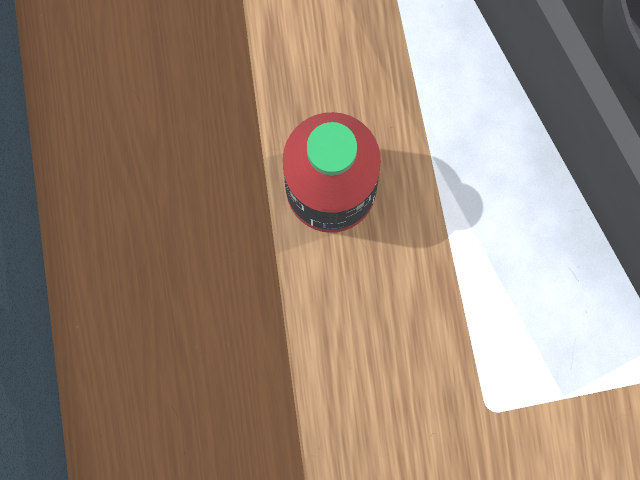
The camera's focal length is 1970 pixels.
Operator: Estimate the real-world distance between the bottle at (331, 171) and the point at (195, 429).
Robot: 0.91 meters
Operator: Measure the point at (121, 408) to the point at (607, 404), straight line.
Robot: 0.84 meters
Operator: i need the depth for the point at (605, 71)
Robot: 1.33 meters
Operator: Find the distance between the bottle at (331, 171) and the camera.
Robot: 1.17 meters
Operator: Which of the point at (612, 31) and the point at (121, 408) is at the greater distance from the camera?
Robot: the point at (121, 408)
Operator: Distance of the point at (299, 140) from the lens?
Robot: 1.21 meters
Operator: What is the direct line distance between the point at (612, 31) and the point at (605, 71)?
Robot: 0.04 meters
